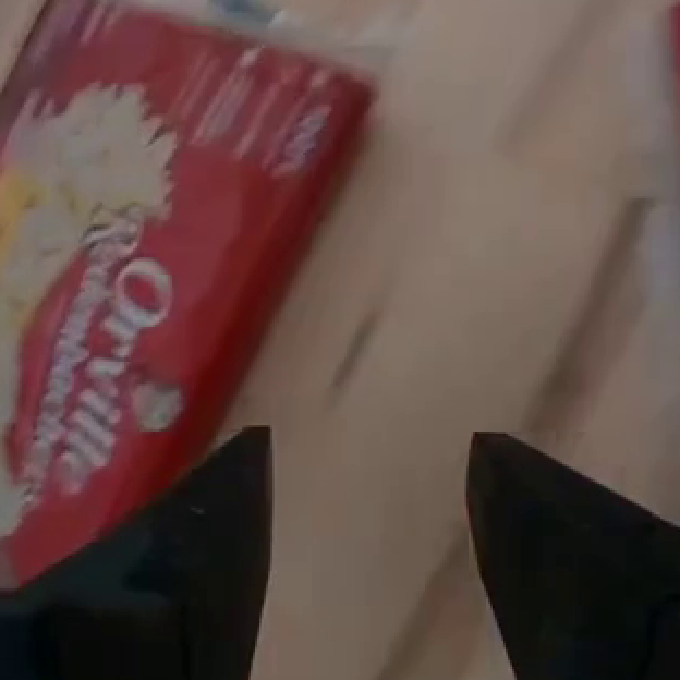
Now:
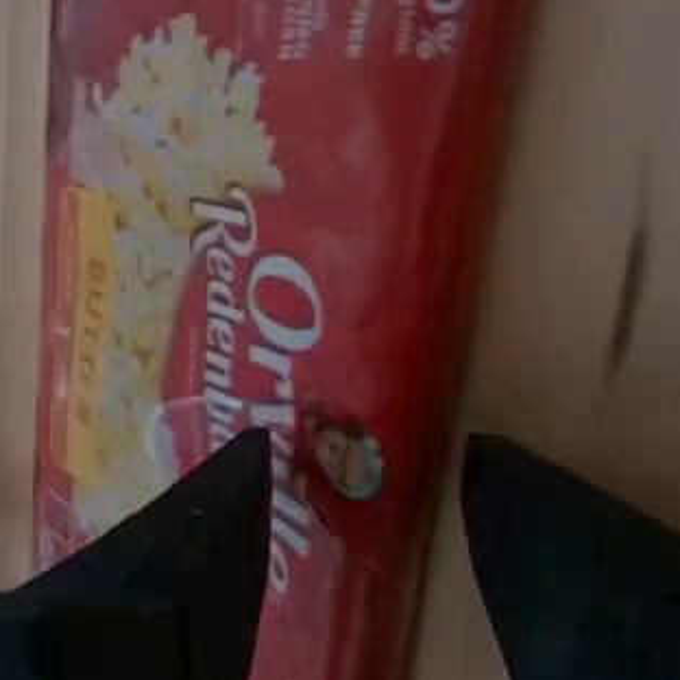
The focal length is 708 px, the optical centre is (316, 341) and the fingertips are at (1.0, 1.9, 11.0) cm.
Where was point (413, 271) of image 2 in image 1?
[236, 297]
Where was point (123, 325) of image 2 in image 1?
[5, 279]
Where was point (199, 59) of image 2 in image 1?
[137, 117]
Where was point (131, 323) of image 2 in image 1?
[13, 279]
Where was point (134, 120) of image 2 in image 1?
[72, 138]
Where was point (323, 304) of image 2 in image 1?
[172, 300]
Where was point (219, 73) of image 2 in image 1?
[148, 130]
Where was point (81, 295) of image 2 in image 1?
out of view
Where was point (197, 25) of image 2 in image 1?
[145, 94]
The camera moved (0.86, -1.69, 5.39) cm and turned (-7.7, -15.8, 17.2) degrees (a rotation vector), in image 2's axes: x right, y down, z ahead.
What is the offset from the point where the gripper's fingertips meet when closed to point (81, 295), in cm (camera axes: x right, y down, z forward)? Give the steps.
In image 1: out of view, so can't triangulate
Estimated depth: about 13.7 cm
Right of the camera = (x - centre x) * depth / focal length = (81 - 316) * 13.7 / 708 = -4.5 cm
Down from the camera = (y - centre y) * depth / focal length = (295 - 341) * 13.7 / 708 = -0.9 cm
Offset = (right, down, depth) - fingertips = (-4.5, -0.9, 13.7) - (1.0, 1.9, 11.0) = (-5.5, -2.8, 2.7) cm
Between the fingers? no
